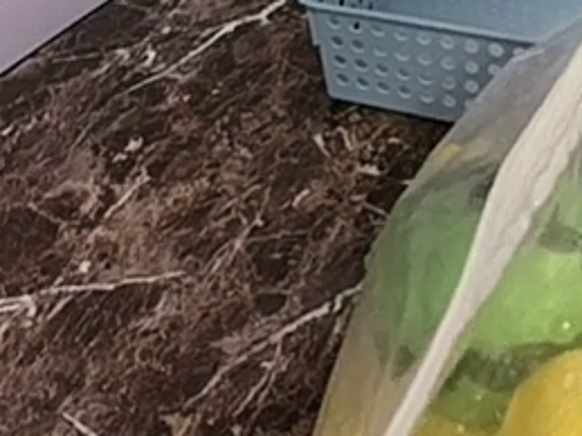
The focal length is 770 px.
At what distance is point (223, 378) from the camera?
1.262 feet

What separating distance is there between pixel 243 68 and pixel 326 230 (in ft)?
0.590

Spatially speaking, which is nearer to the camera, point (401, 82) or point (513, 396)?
point (513, 396)

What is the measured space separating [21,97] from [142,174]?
155 mm

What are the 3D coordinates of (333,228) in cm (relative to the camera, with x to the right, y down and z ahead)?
(2.5, 0.6, 44.7)

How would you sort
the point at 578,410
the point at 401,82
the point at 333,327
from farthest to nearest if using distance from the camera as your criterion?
the point at 401,82 → the point at 333,327 → the point at 578,410

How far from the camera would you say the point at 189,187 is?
1.592 feet

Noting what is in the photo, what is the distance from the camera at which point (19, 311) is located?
1.412ft

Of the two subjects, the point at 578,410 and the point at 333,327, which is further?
the point at 333,327

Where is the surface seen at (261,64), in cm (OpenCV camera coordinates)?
(-2.2, -11.5, 56.9)

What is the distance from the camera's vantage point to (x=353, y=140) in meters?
0.498

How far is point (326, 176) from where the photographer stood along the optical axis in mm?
478

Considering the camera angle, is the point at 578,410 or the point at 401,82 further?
the point at 401,82

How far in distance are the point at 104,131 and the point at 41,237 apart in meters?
0.102

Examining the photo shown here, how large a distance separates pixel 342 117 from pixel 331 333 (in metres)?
0.175

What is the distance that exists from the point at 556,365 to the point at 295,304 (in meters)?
0.251

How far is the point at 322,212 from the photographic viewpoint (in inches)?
18.00

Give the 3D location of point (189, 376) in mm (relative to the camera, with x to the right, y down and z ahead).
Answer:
(-52, 81, 389)

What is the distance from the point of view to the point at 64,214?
0.482m

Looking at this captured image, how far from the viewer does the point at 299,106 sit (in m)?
0.528

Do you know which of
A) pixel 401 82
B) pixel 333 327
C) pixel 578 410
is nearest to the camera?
pixel 578 410

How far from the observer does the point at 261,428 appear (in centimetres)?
36.3

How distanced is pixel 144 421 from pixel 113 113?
256 mm
